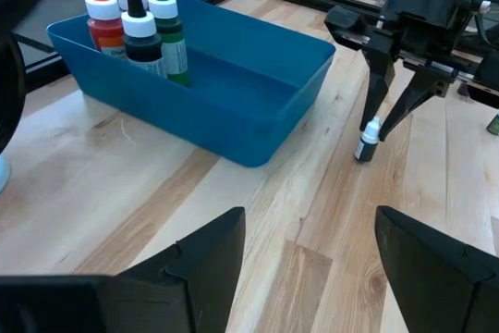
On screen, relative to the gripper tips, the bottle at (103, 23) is higher.
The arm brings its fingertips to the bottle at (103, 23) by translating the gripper 18.3cm left, 8.9cm up and 21.4cm forward.
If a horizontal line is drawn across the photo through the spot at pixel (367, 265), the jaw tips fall above it.
